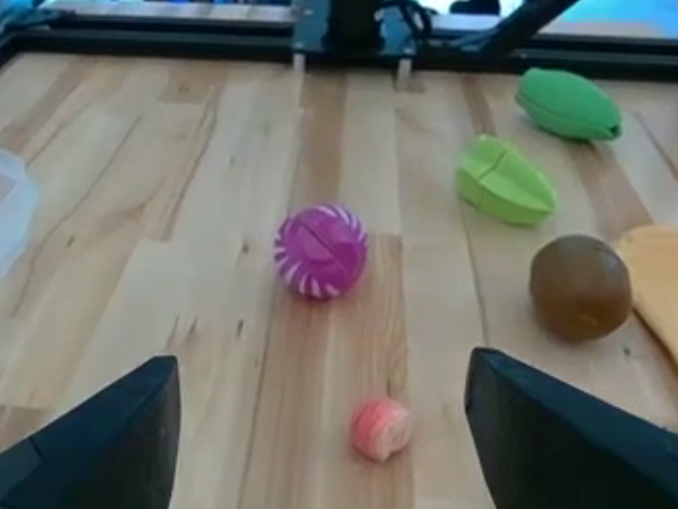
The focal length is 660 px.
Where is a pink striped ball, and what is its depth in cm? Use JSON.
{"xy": [319, 256], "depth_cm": 37.7}
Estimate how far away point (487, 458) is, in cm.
9.7
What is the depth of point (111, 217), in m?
0.469
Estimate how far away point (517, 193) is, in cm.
44.5
